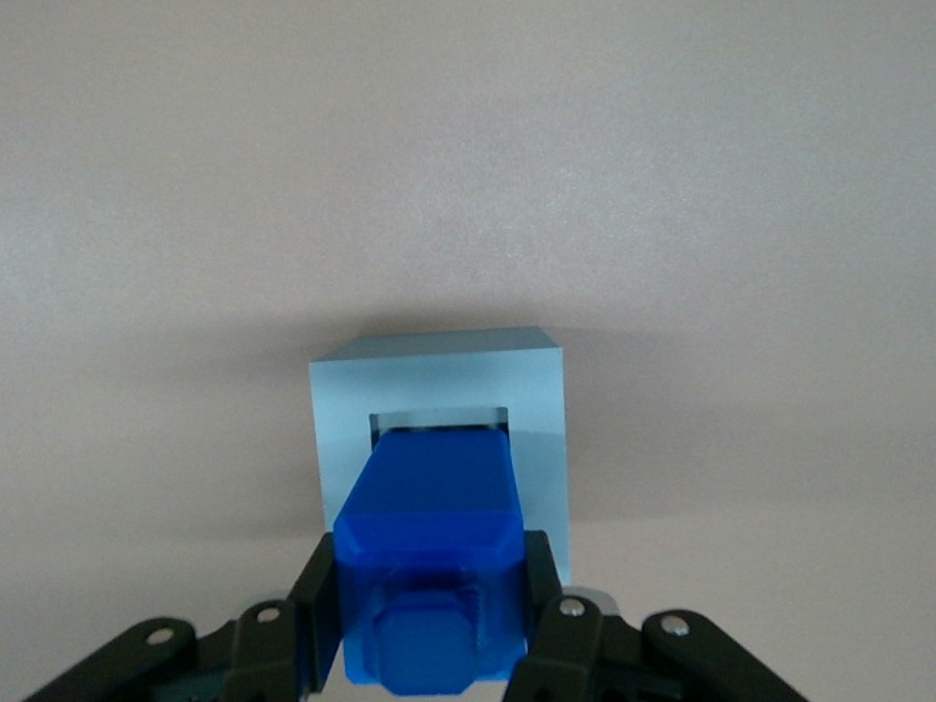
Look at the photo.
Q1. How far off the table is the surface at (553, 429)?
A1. It's 0.08 metres up.

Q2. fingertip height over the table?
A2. The drop is 0.13 metres.

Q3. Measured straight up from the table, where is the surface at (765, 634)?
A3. It's 0.00 metres up.

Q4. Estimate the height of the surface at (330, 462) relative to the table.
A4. It's 0.08 metres up.

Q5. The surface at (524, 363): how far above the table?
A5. It's 0.08 metres up.

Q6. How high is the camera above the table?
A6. It's 0.27 metres up.

